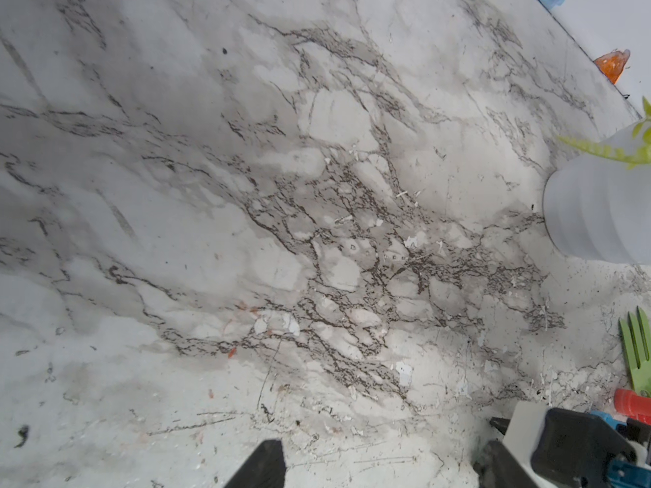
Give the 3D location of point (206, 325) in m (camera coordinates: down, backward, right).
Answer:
(0.041, -0.186, -0.061)

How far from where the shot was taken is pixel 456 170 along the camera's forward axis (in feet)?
0.885

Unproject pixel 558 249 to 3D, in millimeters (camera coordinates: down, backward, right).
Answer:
(5, -312, 243)

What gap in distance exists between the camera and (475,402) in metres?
0.246

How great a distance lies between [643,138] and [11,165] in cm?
32.6

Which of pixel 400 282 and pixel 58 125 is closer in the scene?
pixel 58 125

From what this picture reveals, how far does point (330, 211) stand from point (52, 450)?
0.172 metres

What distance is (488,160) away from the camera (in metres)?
0.287

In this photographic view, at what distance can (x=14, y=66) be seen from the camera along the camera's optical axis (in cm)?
17.6

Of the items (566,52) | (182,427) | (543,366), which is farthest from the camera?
(566,52)

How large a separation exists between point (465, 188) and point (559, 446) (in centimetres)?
19.8

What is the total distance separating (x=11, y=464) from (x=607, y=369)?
483 mm

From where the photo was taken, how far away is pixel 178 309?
0.600 ft

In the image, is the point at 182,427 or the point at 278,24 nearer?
the point at 182,427

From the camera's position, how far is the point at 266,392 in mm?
192

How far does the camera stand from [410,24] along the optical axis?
27.0 centimetres

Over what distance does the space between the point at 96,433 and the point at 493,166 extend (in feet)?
1.059

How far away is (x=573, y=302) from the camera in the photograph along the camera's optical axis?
0.312 metres

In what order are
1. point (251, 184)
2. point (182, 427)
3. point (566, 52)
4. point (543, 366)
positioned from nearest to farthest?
point (182, 427)
point (251, 184)
point (543, 366)
point (566, 52)

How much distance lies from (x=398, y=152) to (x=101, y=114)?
0.574 ft

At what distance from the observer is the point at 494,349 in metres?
0.261

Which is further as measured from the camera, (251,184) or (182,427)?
(251,184)

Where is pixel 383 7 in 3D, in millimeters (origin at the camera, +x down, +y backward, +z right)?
(-169, -261, 46)
